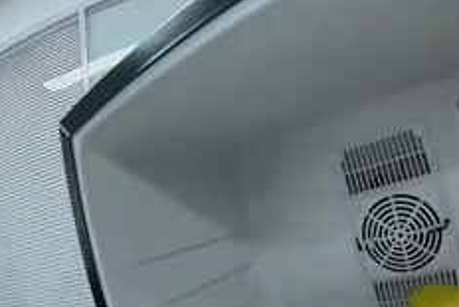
How wide is the fan grille located at (404, 232), so I know how far to open the claw? I'd say 83 mm.
